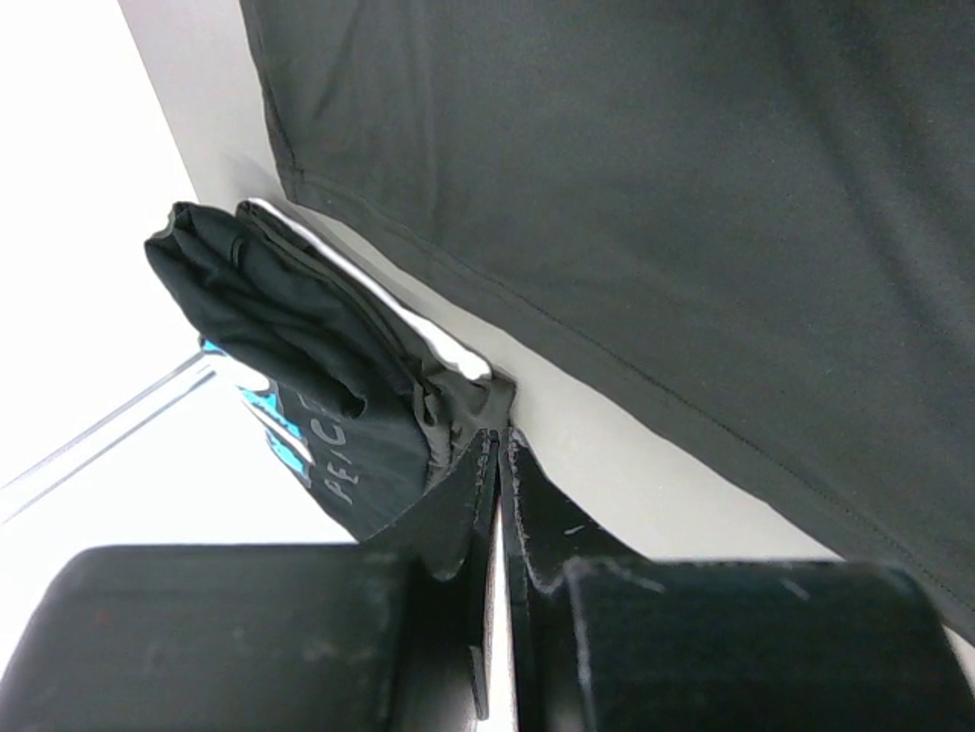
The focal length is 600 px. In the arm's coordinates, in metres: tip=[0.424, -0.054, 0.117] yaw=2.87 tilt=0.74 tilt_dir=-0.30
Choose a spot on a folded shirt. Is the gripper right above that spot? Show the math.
Folded shirt: at (311, 382)
Where the gripper would land: (693, 264)
Gap right in the image ≈ -0.141 m
Gap up in the image ≈ -0.099 m
Image right, in the arm's axes = (cos(yaw), sin(yaw)) = (cos(2.87), sin(2.87)) = (-0.963, 0.268)
Image up, in the arm's axes = (-sin(yaw), cos(yaw)) = (-0.268, -0.963)
Move = gap right × image right + gap up × image up = -0.141 × (-0.963, 0.268) + (-0.099) × (-0.268, -0.963) = (0.162, 0.058) m
Goal = tip + move = (0.424, -0.054) + (0.162, 0.058) = (0.586, 0.004) m
Length of the move = √(0.162² + 0.058²) = 0.172 m
Lined up (within 0.02 m)? 0.172 ≥ 0.02, so no
